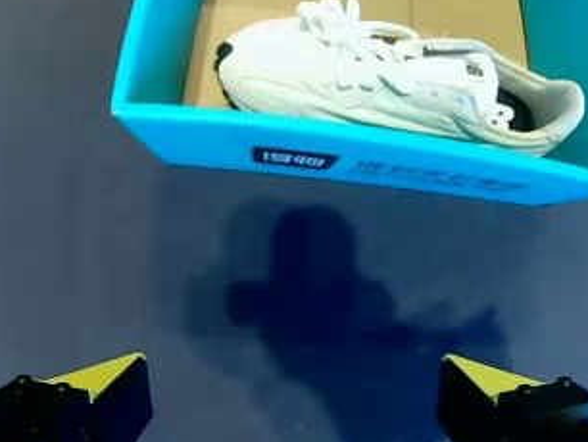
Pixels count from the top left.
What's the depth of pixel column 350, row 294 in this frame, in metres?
Approximately 0.346 metres

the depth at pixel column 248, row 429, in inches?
Approximately 13.1 inches

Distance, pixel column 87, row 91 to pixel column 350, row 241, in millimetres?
Approximately 282 millimetres

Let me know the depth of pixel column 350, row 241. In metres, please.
Approximately 0.349 metres

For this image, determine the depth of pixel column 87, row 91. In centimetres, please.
Approximately 33.3 centimetres

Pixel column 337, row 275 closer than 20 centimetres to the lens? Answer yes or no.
No

